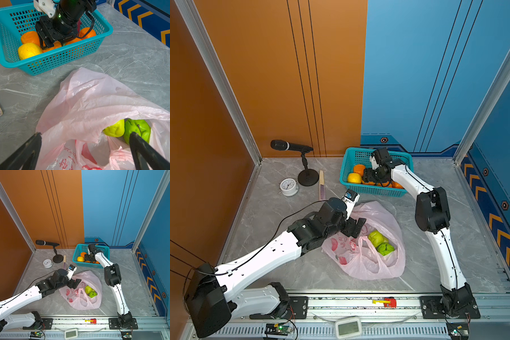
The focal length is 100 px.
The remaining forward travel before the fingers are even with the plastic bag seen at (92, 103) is 7.8 cm.
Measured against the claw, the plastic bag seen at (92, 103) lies right.
